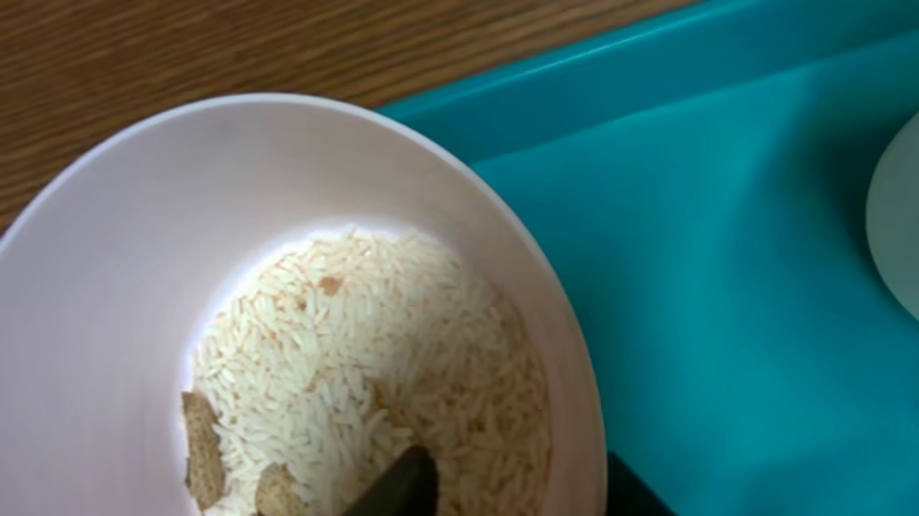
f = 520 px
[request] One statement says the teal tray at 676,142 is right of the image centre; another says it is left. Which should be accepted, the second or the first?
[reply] the first
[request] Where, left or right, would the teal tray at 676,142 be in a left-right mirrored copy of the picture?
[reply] left
